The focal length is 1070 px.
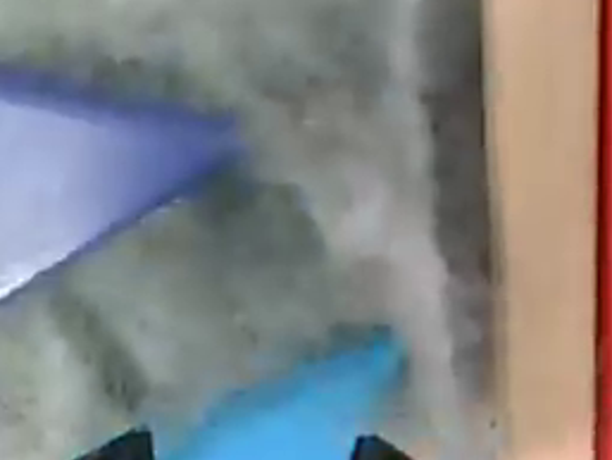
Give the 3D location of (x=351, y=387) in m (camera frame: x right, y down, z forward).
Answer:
(0.005, 0.018, 0.125)

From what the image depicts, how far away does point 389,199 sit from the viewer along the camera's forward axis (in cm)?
12.5

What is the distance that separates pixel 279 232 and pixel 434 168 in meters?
0.019

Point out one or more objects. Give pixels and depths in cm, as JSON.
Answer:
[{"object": "tray", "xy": [539, 82], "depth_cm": 11.4}, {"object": "light blue triangle", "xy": [265, 442], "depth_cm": 12.6}]

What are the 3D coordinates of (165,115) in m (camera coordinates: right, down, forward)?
(-0.015, -0.012, 0.118)

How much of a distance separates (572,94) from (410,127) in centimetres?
1.8

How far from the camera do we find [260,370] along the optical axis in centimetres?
13.2

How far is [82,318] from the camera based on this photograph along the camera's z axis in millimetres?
131

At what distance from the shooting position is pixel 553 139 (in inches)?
4.54

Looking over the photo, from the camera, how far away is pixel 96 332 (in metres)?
0.131

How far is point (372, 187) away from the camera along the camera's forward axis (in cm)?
12.5

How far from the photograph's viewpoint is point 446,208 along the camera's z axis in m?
0.125

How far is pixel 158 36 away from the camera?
0.120 metres
